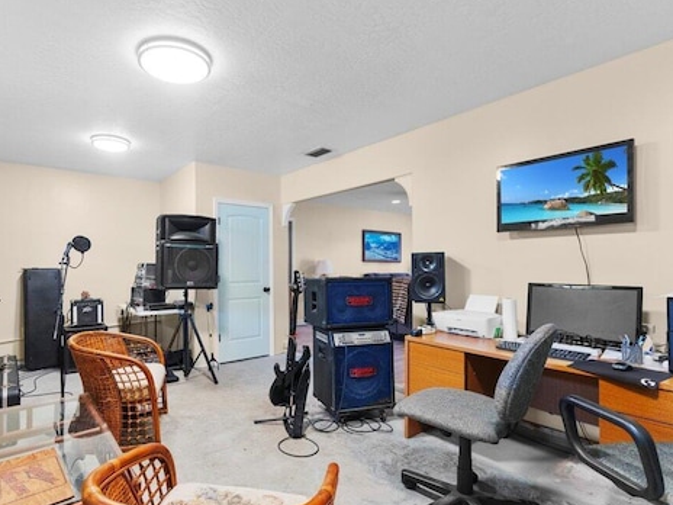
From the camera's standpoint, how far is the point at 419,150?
3414 mm

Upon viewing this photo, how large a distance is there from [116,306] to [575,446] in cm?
491

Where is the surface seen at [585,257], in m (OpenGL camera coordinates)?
(1.55, -0.04, -2.58)

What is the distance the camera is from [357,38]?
2070 mm

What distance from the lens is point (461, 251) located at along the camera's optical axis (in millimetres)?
3126

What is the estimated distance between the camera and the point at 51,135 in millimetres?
3081

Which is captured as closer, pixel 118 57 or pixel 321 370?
pixel 118 57

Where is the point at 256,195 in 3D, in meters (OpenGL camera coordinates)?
(-1.07, 0.73, -4.62)

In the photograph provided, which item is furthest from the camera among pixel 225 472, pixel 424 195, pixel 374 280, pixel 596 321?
pixel 424 195

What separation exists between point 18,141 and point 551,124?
4505 mm

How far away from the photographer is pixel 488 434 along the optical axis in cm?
157

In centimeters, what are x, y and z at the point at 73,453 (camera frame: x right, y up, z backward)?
(-120, -91, -147)

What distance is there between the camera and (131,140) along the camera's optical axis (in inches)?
130

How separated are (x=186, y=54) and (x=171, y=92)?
59 centimetres

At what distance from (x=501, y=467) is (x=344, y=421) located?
102cm

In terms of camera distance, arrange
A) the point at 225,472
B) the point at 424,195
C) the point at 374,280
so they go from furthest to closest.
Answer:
the point at 424,195 → the point at 374,280 → the point at 225,472

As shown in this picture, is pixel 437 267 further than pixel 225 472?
Yes

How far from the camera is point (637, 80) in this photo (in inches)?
95.3

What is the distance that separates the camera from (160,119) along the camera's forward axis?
9.53 feet

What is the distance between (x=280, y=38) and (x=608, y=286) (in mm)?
2331

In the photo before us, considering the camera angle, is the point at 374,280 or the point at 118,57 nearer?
the point at 118,57

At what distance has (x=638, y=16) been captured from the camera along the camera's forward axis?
2.09 m

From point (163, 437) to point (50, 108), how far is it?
2591mm
